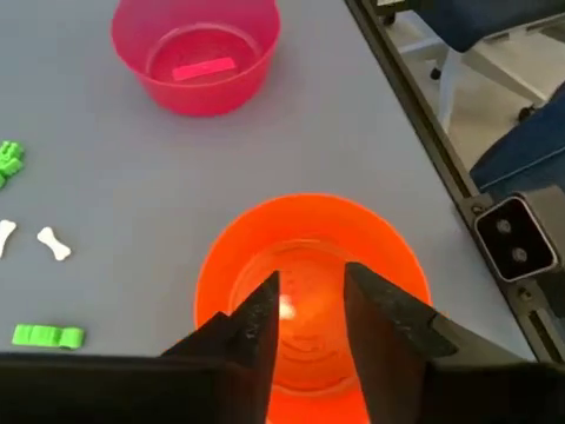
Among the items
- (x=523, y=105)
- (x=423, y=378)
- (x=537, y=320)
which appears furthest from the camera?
(x=523, y=105)

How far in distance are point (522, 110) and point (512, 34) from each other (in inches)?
19.86

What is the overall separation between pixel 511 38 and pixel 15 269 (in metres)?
1.041

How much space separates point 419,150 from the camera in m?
0.285

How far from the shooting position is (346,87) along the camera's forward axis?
0.304 metres

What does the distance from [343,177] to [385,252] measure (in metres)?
0.075

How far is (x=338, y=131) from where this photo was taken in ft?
0.943

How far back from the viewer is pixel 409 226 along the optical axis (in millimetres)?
260

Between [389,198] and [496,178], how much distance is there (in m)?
0.089

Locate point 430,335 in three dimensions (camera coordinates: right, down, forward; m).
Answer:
(0.025, 0.021, 0.066)

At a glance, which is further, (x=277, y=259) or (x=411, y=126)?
(x=411, y=126)

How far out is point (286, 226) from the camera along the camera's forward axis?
0.756ft

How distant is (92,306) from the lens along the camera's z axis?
22.6cm

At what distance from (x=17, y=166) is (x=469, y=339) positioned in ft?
0.962

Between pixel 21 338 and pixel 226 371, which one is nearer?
pixel 226 371

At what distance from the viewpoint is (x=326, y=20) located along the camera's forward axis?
13.11 inches

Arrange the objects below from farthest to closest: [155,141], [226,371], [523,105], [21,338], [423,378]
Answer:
[523,105] → [155,141] → [21,338] → [423,378] → [226,371]

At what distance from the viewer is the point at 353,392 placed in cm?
20.5

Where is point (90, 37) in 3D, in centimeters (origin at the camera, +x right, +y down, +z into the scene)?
(-16.1, -14.6, 31.1)

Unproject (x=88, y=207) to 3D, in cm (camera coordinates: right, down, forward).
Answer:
(-13.1, -0.3, 25.1)

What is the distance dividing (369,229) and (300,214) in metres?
0.040

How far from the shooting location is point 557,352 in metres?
0.227

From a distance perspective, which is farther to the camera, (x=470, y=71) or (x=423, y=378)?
(x=470, y=71)
